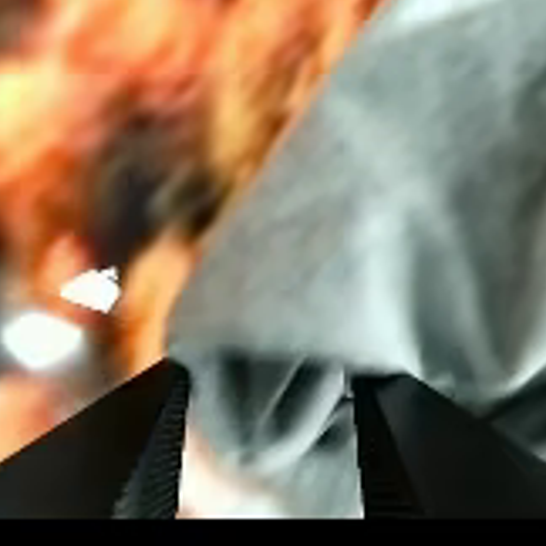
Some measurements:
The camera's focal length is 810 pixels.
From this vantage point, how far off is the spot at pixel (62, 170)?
125 millimetres

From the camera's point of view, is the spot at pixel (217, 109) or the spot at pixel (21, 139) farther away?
the spot at pixel (217, 109)

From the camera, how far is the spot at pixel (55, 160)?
124 millimetres

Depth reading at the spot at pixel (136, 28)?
123 millimetres

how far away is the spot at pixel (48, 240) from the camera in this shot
130 millimetres

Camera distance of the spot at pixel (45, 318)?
138 millimetres

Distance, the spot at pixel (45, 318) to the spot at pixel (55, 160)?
29 millimetres

